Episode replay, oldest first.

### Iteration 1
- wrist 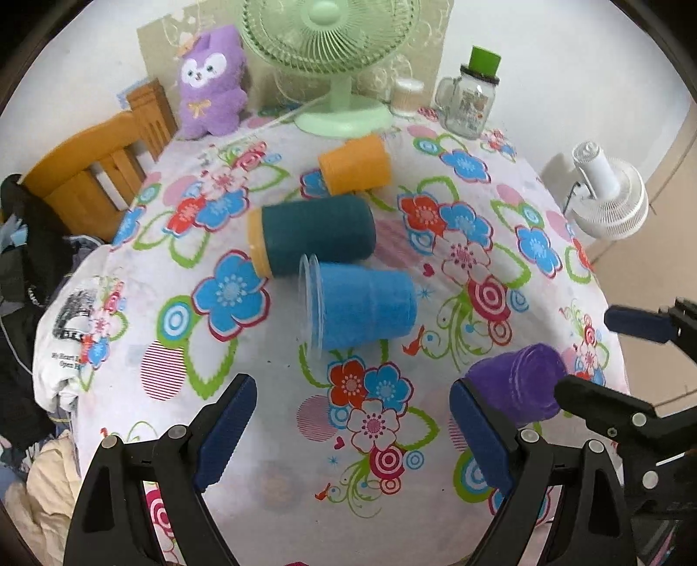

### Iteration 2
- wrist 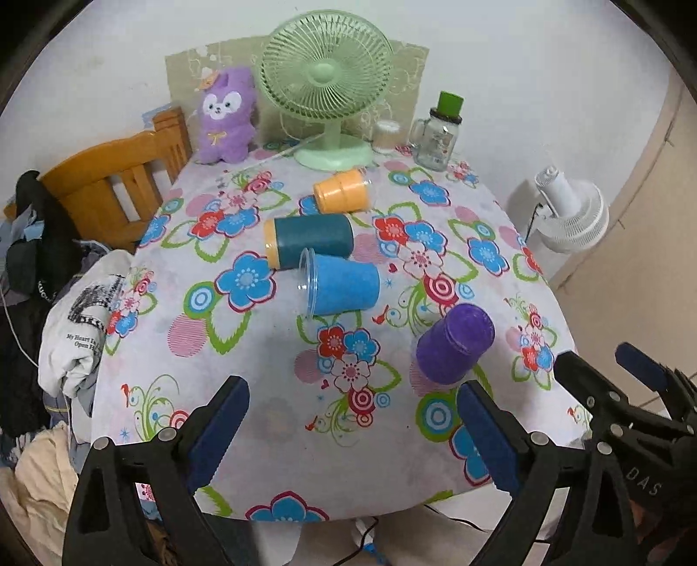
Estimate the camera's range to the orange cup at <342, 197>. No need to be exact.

376mm.

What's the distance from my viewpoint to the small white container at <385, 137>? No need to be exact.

524mm.

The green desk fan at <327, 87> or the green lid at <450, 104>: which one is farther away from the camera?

The green lid.

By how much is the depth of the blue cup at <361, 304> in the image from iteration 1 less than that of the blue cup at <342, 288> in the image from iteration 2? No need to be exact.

95mm.

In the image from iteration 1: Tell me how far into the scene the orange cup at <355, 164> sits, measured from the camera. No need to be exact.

260mm.

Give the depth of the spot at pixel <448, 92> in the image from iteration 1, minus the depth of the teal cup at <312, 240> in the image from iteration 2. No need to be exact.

48mm.

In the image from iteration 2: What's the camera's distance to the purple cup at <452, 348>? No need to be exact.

228mm.

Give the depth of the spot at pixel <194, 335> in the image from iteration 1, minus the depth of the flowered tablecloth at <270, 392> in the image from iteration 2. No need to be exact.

-38mm.

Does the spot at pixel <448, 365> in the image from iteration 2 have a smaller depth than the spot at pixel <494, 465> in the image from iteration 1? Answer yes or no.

No.

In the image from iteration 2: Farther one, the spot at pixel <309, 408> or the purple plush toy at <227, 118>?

The purple plush toy at <227, 118>.

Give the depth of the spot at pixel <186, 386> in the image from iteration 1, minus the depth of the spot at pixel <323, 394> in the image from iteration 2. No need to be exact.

-64mm.

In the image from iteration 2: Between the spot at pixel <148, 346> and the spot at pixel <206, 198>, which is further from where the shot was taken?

The spot at pixel <206, 198>.

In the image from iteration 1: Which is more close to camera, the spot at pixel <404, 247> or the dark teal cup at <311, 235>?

The dark teal cup at <311, 235>.

